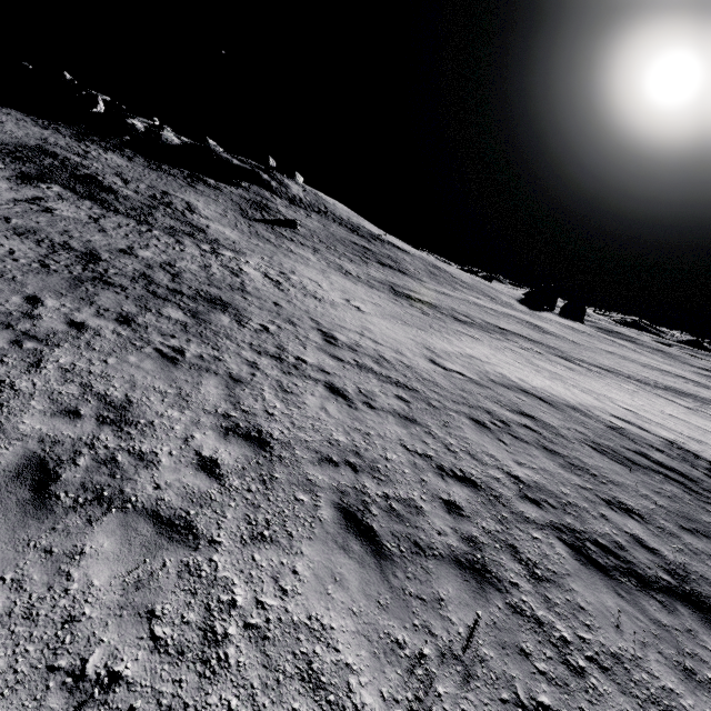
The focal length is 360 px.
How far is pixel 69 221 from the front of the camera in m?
17.9

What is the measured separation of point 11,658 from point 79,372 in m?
4.91

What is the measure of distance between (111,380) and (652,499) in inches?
490

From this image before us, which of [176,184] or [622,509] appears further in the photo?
[176,184]

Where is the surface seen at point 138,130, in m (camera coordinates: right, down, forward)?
(-32.80, -33.97, 53.69)

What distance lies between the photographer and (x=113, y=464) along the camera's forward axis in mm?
4805

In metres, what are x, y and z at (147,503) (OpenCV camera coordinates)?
(-2.58, 1.84, 4.40)

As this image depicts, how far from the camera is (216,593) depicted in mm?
3691

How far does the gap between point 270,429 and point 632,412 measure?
17.6m

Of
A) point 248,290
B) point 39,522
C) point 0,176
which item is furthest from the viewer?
point 0,176

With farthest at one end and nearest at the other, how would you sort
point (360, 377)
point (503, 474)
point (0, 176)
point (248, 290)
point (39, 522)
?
1. point (0, 176)
2. point (248, 290)
3. point (360, 377)
4. point (503, 474)
5. point (39, 522)

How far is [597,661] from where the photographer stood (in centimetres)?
434

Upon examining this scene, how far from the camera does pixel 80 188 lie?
25.9m

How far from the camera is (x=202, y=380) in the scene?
761 cm

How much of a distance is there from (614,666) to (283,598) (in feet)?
13.6

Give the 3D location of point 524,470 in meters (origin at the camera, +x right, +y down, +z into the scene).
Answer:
(3.88, 2.63, 8.14)

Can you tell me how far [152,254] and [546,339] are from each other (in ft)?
111

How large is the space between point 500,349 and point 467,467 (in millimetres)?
16434

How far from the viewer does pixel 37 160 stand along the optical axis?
91.9ft

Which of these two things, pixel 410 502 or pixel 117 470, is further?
pixel 410 502

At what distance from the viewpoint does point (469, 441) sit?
8.67 metres

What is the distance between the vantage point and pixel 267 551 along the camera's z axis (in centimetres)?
433

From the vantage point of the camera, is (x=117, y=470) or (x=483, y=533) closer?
(x=117, y=470)
